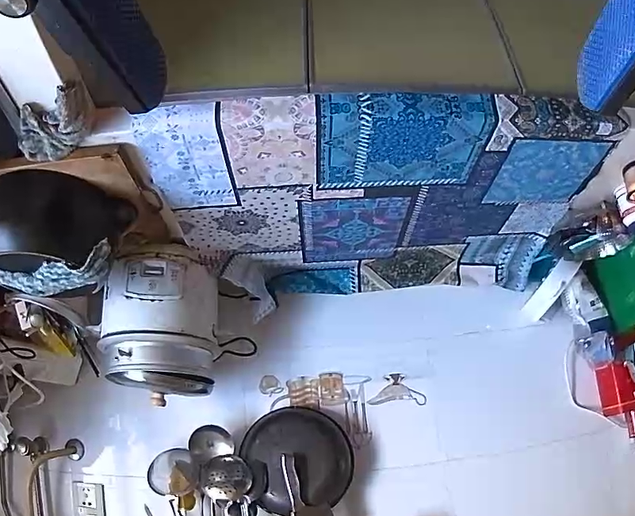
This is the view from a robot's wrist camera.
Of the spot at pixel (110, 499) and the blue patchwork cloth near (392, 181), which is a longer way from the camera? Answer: The spot at pixel (110, 499)
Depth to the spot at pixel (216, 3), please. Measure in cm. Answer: About 74.6cm
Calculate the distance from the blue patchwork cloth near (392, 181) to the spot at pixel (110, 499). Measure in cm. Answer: About 91.1cm
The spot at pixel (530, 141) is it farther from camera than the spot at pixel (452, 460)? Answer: No
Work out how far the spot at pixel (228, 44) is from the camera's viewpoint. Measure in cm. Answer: About 70.0cm
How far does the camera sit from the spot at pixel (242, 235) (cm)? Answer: About 93.6cm
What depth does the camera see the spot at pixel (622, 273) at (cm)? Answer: About 90.2cm
